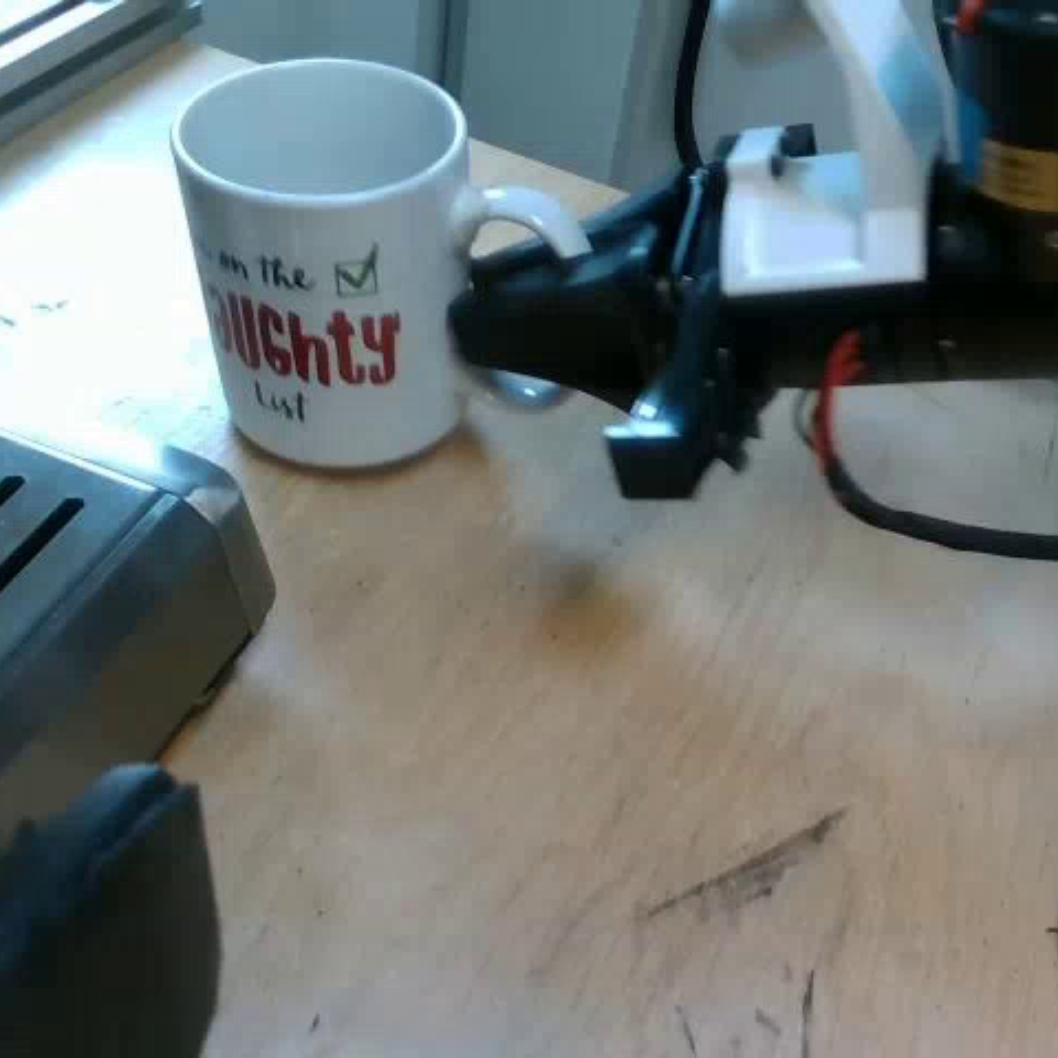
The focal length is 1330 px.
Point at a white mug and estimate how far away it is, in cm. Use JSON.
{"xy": [320, 267], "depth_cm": 36.0}
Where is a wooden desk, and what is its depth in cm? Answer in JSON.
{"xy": [618, 706], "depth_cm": 37.8}
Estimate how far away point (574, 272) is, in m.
0.367
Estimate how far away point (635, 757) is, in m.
0.366
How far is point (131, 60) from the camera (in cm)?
58.6
